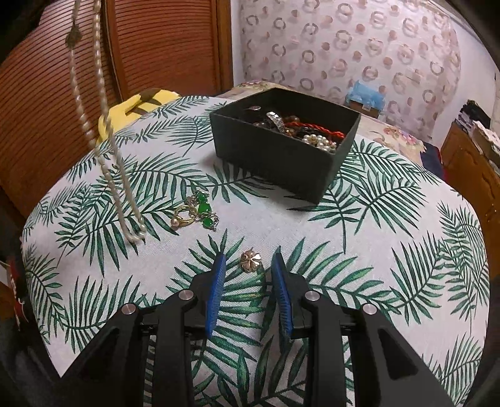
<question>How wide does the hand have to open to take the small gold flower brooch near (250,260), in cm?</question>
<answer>1.5 centimeters</answer>
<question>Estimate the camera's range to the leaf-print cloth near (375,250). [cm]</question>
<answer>13.6 centimeters</answer>
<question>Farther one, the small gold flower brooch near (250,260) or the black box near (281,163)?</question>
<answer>the black box</answer>
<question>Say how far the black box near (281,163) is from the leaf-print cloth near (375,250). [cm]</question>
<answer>11.2 centimeters</answer>
